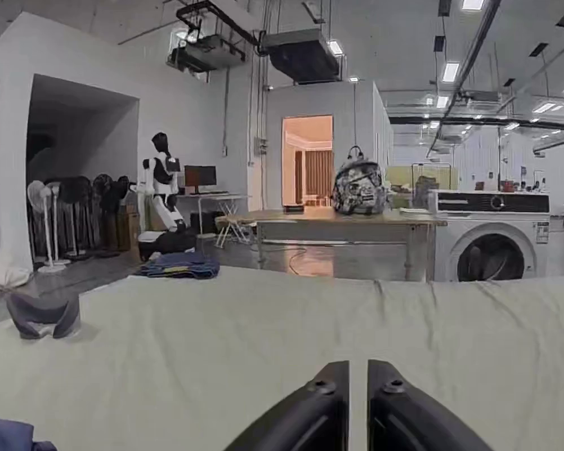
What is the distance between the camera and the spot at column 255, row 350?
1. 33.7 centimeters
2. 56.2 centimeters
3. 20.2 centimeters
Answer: 2
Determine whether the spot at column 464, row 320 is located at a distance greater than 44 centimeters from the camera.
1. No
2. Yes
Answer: 2
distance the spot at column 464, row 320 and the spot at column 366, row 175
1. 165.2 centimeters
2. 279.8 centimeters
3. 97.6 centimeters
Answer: 3
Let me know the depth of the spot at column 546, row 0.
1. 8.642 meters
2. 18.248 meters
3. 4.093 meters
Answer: 3
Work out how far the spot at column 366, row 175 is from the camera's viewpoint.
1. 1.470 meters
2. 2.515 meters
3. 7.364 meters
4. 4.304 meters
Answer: 1
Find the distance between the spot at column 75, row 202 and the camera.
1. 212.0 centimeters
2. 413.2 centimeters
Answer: 2
